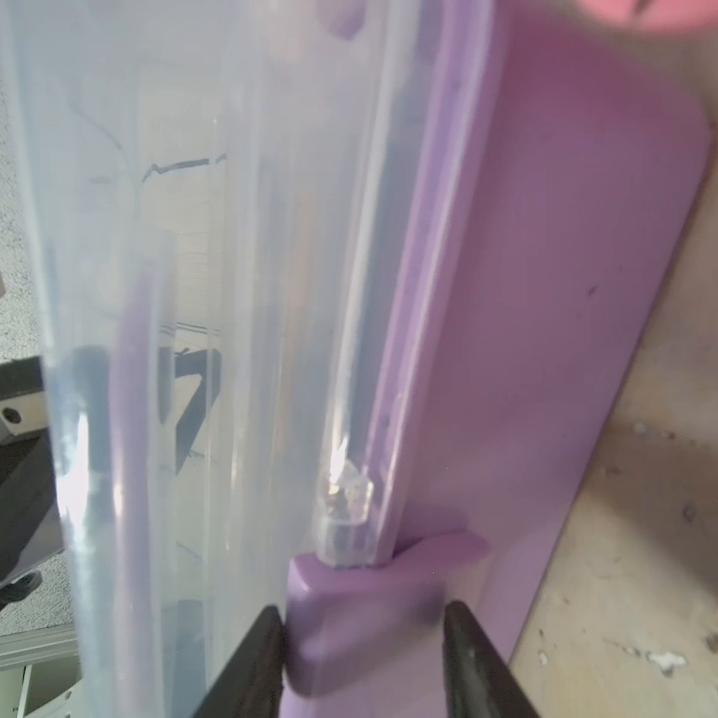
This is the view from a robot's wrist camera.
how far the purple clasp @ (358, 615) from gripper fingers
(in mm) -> Roughly 15 mm.
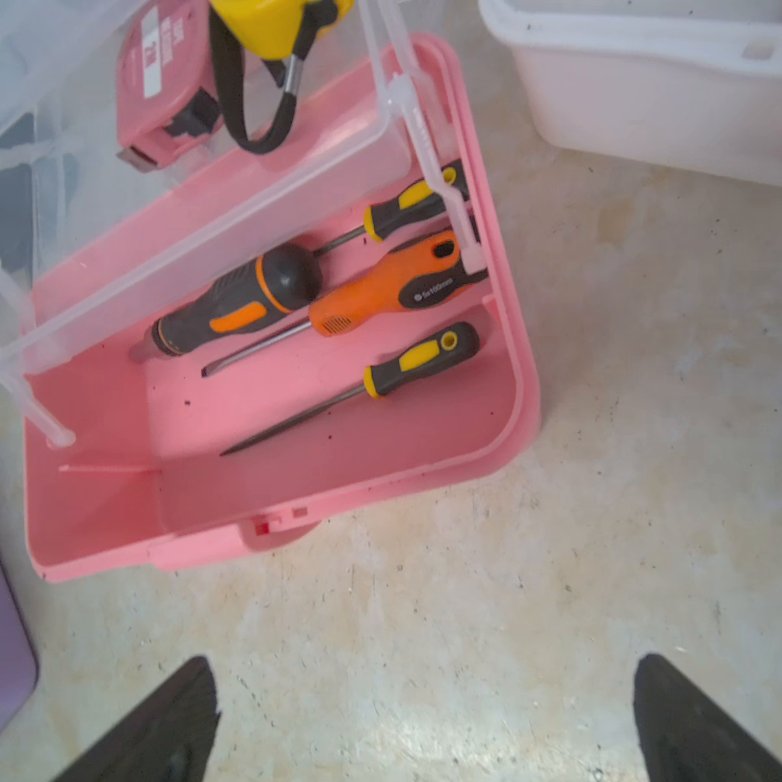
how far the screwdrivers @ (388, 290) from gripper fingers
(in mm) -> Roughly 148 mm.
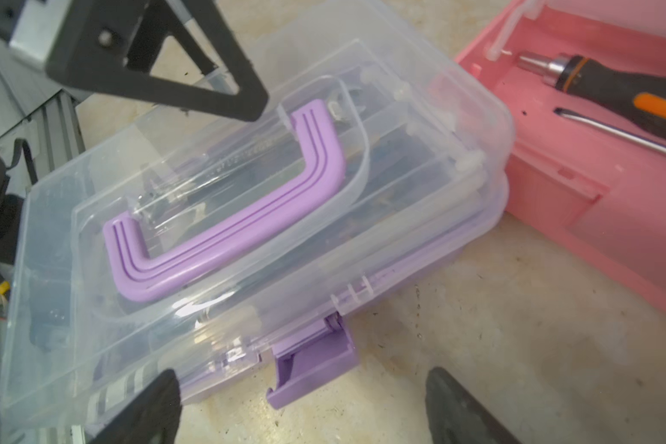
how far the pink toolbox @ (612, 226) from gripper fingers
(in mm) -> Roughly 157 mm.
